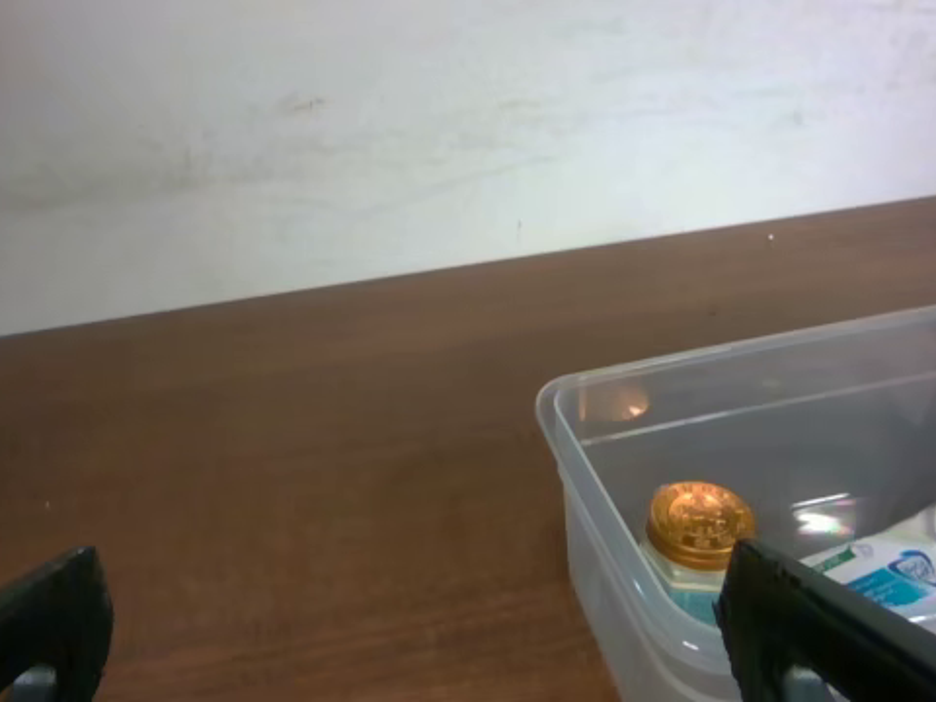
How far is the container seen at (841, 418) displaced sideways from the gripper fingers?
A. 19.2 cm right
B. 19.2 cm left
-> A.
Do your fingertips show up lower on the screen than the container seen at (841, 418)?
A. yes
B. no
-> A.
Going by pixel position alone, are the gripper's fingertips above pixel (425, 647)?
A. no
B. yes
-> B.
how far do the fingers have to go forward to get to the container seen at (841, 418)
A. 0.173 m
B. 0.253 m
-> A.
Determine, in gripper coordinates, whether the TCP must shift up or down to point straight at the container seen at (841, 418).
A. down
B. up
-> A.
